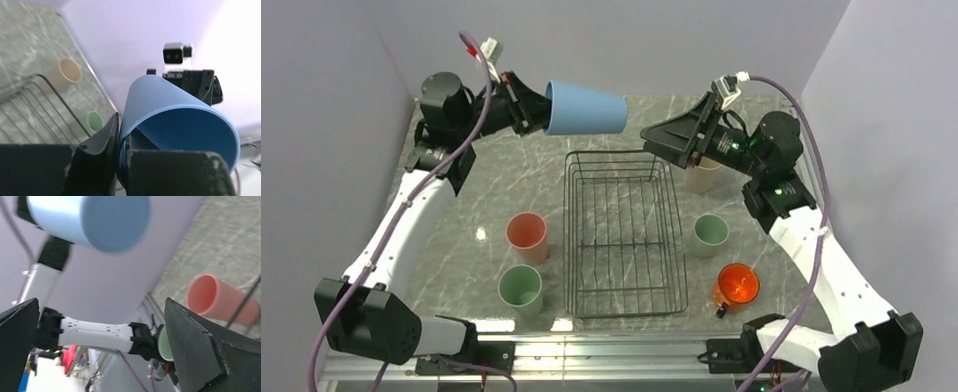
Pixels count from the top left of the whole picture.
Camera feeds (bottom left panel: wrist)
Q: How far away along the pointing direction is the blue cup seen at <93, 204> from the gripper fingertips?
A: Around 5.9 centimeters
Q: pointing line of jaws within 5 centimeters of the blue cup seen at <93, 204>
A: Yes
